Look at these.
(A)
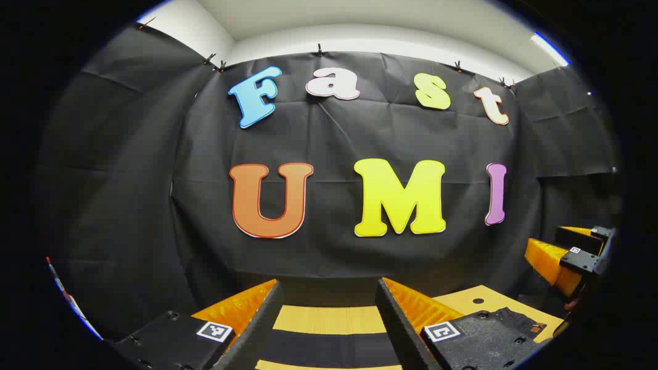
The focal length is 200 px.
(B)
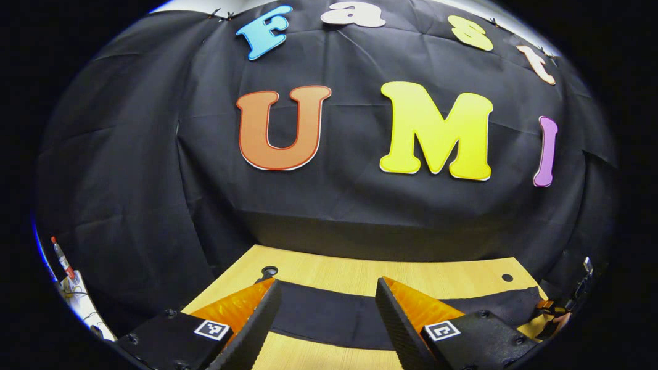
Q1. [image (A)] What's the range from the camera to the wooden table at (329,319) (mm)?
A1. Approximately 532 millimetres.

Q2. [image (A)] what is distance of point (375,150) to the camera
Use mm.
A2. Looks like 633 millimetres.

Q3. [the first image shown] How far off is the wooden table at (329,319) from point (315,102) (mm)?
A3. Somewhere around 885 millimetres.

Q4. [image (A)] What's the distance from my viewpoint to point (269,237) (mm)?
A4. I'd estimate 593 millimetres.

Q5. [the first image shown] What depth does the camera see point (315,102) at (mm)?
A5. Its depth is about 673 millimetres.

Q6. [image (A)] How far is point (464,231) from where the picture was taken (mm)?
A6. Roughly 584 millimetres from the viewpoint.

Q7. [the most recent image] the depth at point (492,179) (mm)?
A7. Its depth is about 446 millimetres.

